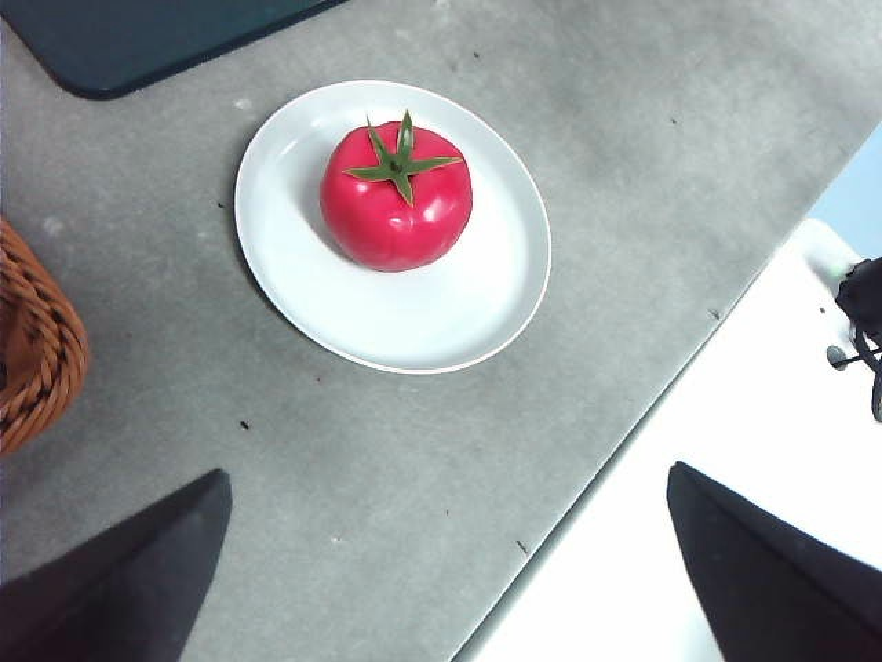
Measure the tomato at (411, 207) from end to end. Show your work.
True size ≈ 7.6 cm
Edge pixels: (332, 153), (457, 239)
Size in pixels = √((457 − 332)² + (239 − 153)²) = 152 px
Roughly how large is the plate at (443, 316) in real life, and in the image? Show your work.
True size ≈ 18.7 cm
Edge pixels: (277, 111), (509, 343)
Size in pixels = √((509 − 277)² + (343 − 111)²) = 328 px
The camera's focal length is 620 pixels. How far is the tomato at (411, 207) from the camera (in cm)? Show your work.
Distance = focal length × true size ÷ size in pixels = 620 × 7.6 ÷ 152 = 31.0 cm
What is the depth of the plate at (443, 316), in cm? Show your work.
Distance = focal length × true size ÷ size in pixels = 620 × 18.7 ÷ 328 = 35.3 cm
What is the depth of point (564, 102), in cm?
46.0
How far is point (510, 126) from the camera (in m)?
0.435
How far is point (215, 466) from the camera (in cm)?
29.9
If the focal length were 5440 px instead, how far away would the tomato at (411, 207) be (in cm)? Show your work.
Distance = focal length × true size ÷ size in pixels = 5440 × 7.6 ÷ 152 = 272.0 cm
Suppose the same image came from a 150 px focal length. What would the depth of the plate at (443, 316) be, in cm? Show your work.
Distance = focal length × true size ÷ size in pixels = 150 × 18.7 ÷ 328 = 8.6 cm
